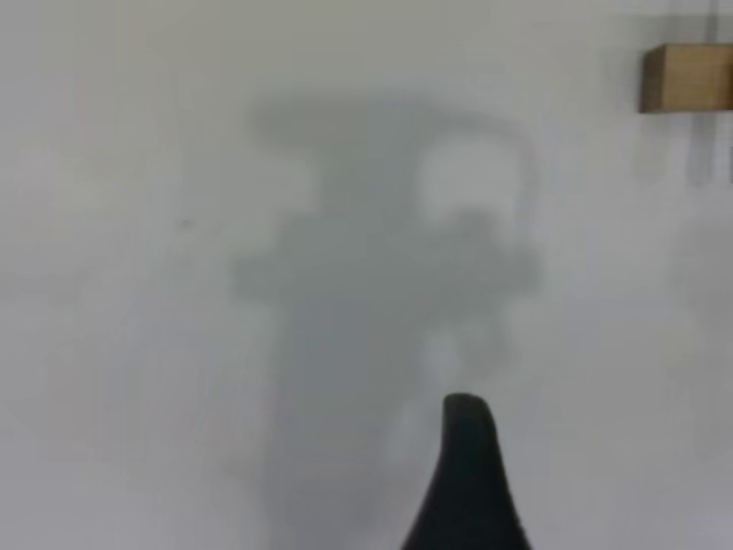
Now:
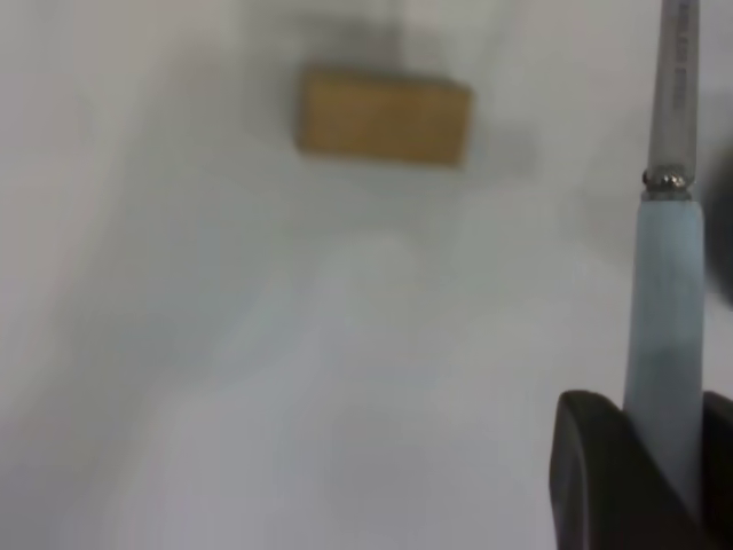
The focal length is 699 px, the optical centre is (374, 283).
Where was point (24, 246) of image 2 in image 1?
[447, 223]
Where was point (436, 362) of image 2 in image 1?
out of view
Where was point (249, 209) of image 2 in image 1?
[612, 174]
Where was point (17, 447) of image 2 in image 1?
[437, 390]
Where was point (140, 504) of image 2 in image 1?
[532, 441]
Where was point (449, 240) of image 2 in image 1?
out of view
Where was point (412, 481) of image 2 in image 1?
out of view
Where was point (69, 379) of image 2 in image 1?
[477, 329]
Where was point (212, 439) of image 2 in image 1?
[589, 378]
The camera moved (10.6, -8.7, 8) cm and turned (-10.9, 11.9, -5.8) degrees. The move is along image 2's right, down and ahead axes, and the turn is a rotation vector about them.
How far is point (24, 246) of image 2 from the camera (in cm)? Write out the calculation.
Match in image 1: (447, 223)
Lens distortion: small
Without the rotation = (447, 223) rotated by (10.9, -11.9, 5.8) degrees = (314, 86)
Shift in x = 314 - 24 = 290 px
Pixels from centre = 314 - 374 = -60 px
Depth = (focal length × move right - pixels from centre × move ahead) / shift = (699 × 10.6 - (-60) × 8) / 290 = (7409.4 - (-480)) / 290 = 7889.4 / 290 = 27.2 cm
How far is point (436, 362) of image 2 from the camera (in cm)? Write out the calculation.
Match in image 1: out of view, so can't triangulate
Depth ≈ 32.4 cm
